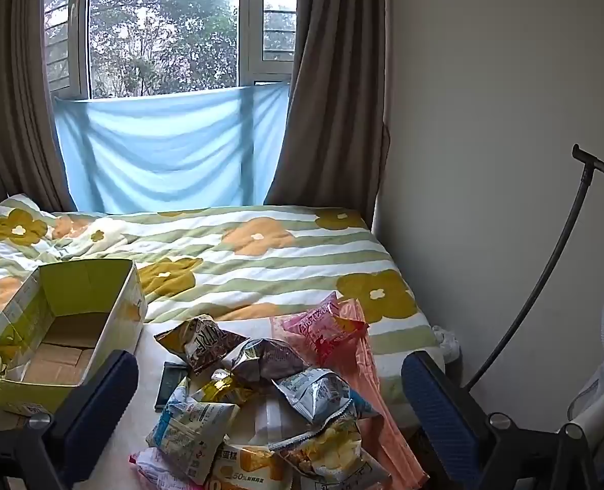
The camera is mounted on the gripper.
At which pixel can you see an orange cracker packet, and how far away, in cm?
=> (252,478), 27cm
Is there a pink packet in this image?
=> yes
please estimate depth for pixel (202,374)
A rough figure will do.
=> approximately 42cm
